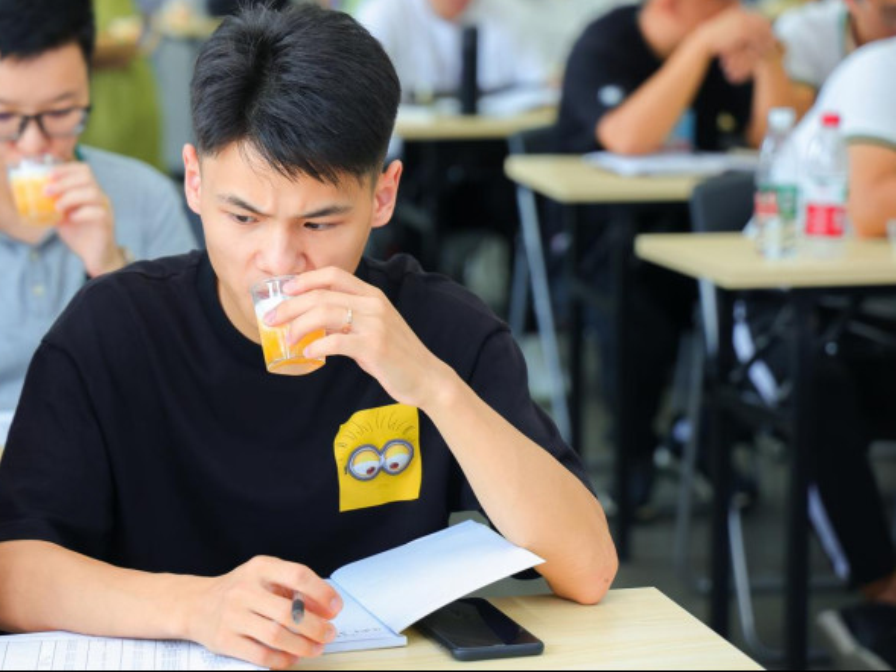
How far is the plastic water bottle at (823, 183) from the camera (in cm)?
280.3
